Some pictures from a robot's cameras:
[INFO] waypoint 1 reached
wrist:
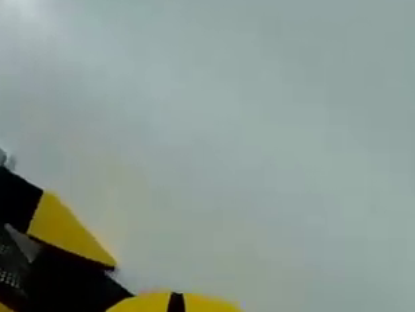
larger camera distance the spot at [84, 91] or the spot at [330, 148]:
The spot at [84, 91].
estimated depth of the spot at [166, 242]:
13 cm.
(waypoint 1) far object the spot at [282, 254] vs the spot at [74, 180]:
The spot at [74, 180].
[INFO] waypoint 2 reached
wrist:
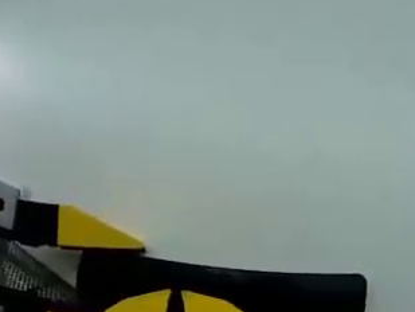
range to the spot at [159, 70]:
18 cm.
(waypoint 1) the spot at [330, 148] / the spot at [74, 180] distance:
14 cm.
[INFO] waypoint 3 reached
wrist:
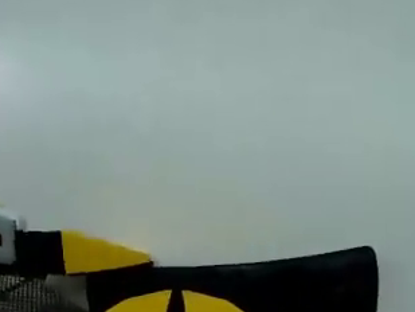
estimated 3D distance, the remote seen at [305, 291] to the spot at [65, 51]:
25 cm.
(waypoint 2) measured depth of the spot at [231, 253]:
12 cm.
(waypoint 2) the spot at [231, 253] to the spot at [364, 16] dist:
16 cm.
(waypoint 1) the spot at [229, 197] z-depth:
14 cm.
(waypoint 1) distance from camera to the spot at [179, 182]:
14 cm.
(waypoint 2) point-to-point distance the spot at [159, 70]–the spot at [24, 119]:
14 cm.
